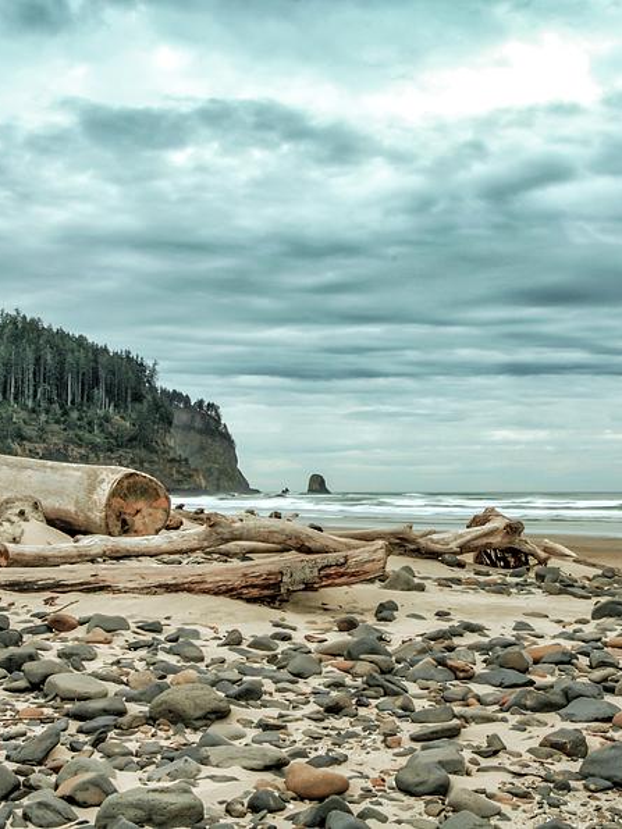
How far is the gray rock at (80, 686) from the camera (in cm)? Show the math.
Endpoints: (42, 686), (109, 686)
Real size: about 32.6 cm
Size in the image = 109 - 42 = 67 px
Focal length: about 870 px
Distance from the camera = focal length * real size / size in the image = 870 * 32.6 / 67 = 423.3 cm
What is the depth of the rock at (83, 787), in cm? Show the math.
Endpoints: (59, 798), (112, 780)
Real size: about 20.3 cm
Size in the image = sqrt((112 - 59)^2 + (798 - 780)^2) = 56 px
Distance from the camera = focal length * real size / size in the image = 870 * 20.3 / 56 = 315.4 cm
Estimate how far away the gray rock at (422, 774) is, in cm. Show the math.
Endpoints: (394, 778), (450, 778)
Real size: about 21.9 cm
Size in the image = 450 - 394 = 56 px
Distance from the camera = focal length * real size / size in the image = 870 * 21.9 / 56 = 340.2 cm
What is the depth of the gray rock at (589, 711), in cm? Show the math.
Endpoints: (559, 711), (619, 710)
Real size: about 29.7 cm
Size in the image = sqrt((619 - 559)^2 + (711 - 710)^2) = 60 px
Distance from the camera = focal length * real size / size in the image = 870 * 29.7 / 60 = 430.6 cm
